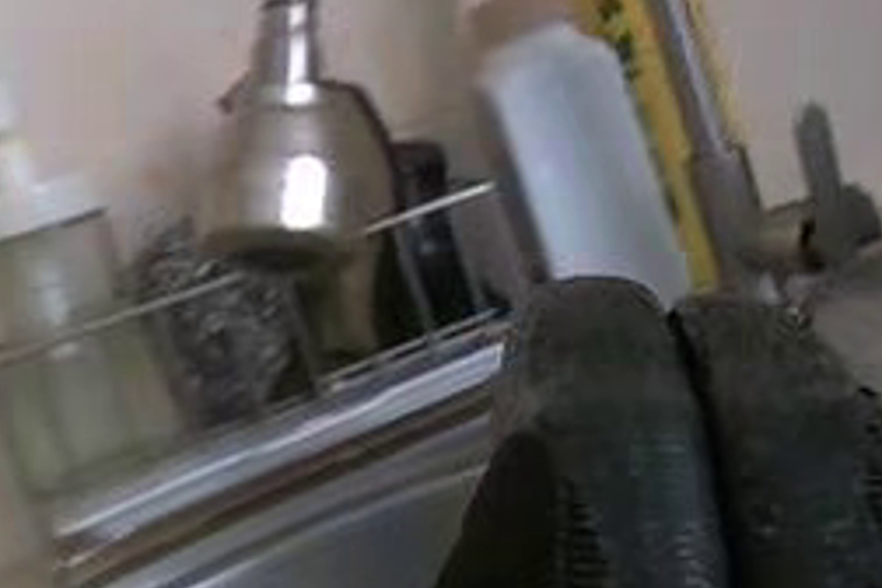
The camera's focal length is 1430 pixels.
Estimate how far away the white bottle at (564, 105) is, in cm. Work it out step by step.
Actual size ~ 5.7 cm
Opposite edges: (487, 134), (625, 84)
Apparent size = sqrt((625 - 487)**2 + (134 - 84)**2) = 147 px
Depth = focal length * actual size / apparent size = 1430 * 5.7 / 147 = 55.4 cm
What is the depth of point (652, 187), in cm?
56.1
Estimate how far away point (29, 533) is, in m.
0.527
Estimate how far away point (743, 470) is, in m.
0.071
